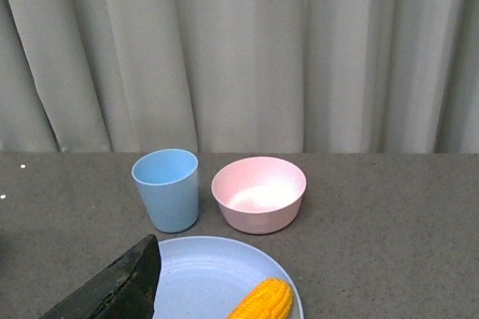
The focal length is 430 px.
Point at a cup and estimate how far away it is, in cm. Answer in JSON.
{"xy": [165, 174], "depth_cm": 55.7}
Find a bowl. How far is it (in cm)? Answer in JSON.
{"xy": [257, 192], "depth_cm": 60.5}
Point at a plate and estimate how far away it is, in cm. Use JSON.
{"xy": [210, 273], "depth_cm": 47.1}
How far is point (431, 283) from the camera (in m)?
0.461
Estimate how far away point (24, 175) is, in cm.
65.2
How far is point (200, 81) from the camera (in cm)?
65.8
